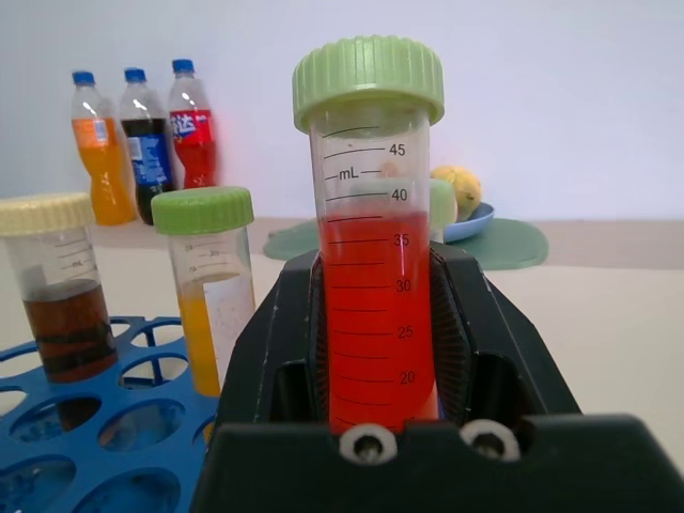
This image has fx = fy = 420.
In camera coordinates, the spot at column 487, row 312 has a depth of 71 millimeters.
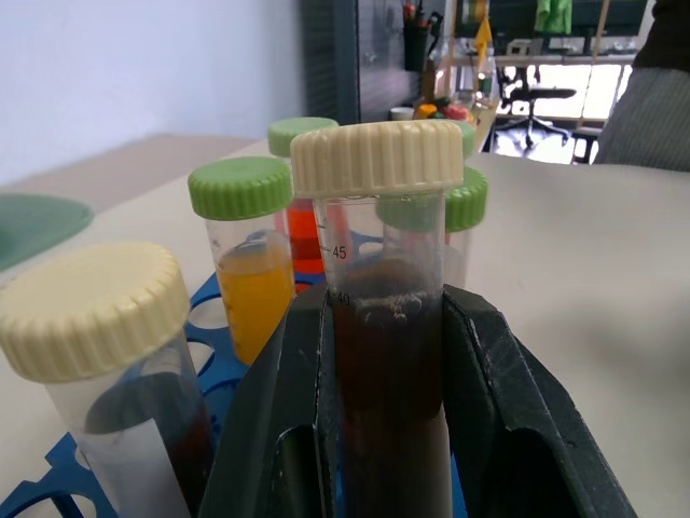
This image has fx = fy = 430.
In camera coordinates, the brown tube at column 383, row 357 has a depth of 80 millimeters.
